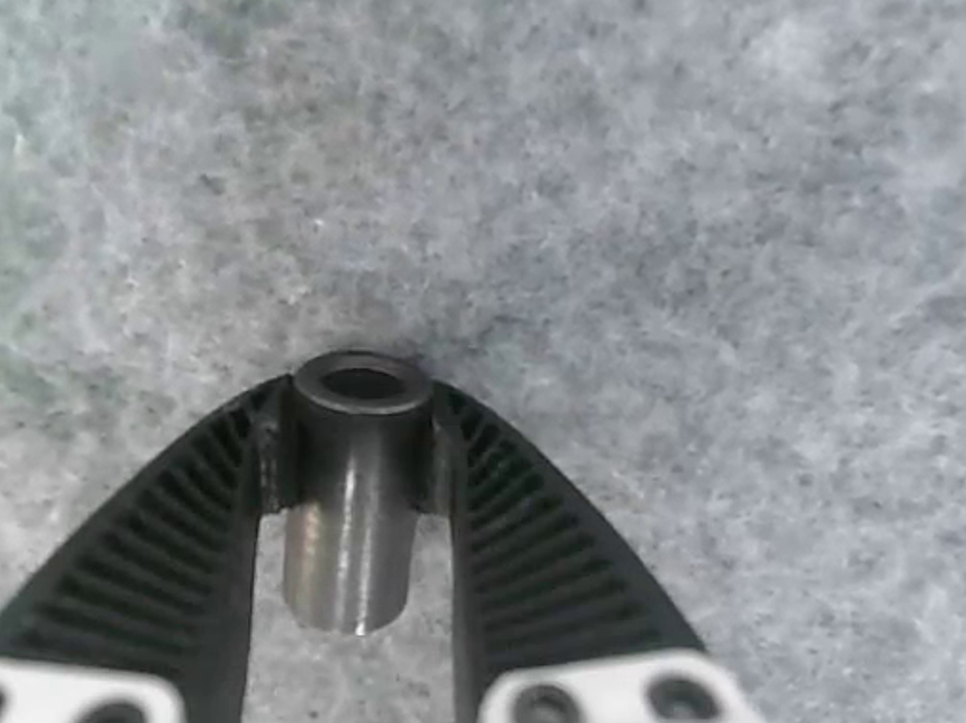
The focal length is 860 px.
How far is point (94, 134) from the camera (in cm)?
11.7
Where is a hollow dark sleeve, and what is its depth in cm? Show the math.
Location: (352, 519)
Edges: (353, 352), (372, 630)
Size in pixels = √((372 - 353)² + (630 - 352)²) = 279 px
True size ≈ 3.8 cm
Depth = focal length × true size / size in pixels = 860 × 3.8 / 279 = 11.7 cm
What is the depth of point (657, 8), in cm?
10.6
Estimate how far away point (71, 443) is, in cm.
13.2
